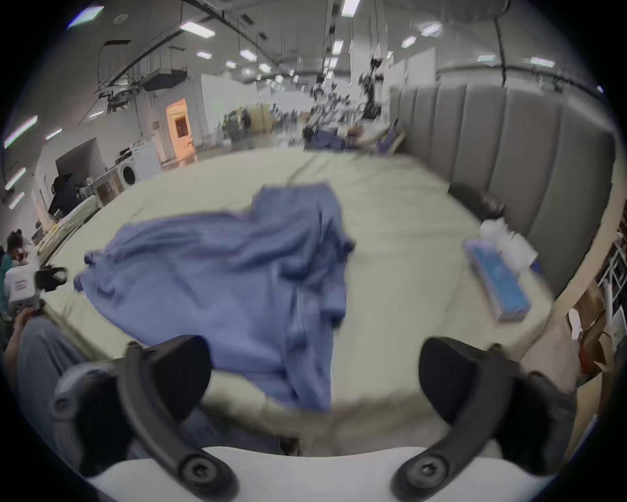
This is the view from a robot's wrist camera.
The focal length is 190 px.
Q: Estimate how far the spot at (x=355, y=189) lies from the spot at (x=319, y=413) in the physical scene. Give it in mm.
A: 436
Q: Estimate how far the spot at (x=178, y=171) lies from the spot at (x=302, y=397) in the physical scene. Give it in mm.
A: 1146
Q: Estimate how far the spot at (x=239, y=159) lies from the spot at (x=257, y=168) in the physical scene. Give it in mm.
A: 269
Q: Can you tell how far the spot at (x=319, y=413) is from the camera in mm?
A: 118
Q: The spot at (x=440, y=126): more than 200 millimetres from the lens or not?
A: Yes
